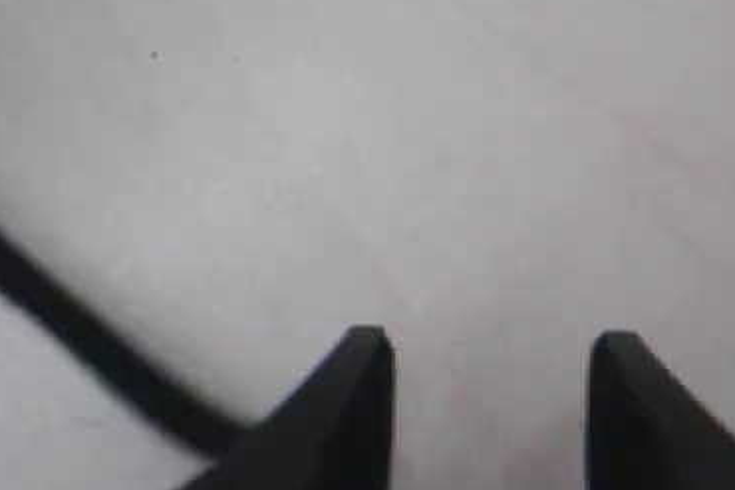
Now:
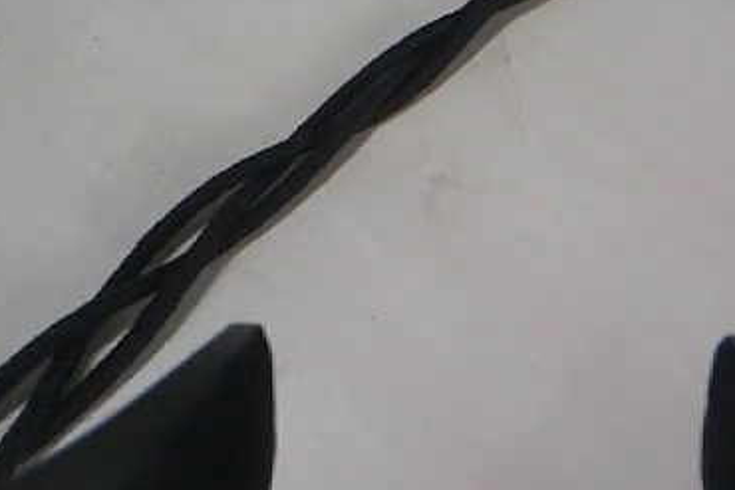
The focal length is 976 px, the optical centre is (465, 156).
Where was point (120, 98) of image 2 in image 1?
out of view
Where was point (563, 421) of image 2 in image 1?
out of view
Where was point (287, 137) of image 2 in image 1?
out of view
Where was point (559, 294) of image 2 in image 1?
out of view
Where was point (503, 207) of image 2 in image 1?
out of view
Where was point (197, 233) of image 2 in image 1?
out of view
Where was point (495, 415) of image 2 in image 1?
out of view
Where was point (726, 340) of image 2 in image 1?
on the gripper
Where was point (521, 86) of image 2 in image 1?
out of view
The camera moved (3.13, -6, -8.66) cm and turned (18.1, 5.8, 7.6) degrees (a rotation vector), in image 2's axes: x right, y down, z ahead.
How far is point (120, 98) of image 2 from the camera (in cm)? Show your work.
Match in image 1: out of view, so can't triangulate
Estimated depth ≈ 31.8 cm
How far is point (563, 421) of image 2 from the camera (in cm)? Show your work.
Match in image 1: out of view, so can't triangulate
Estimated depth ≈ 28.9 cm
